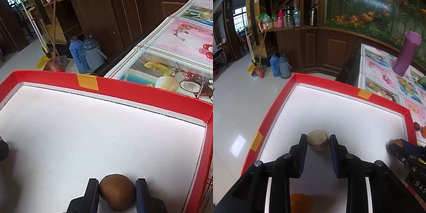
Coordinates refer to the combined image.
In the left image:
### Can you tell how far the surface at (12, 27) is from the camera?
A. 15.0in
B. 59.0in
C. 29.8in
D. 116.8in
D

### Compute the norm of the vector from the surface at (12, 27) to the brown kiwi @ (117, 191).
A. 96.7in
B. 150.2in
B

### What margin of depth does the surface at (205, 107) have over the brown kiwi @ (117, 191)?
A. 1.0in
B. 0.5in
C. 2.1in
A

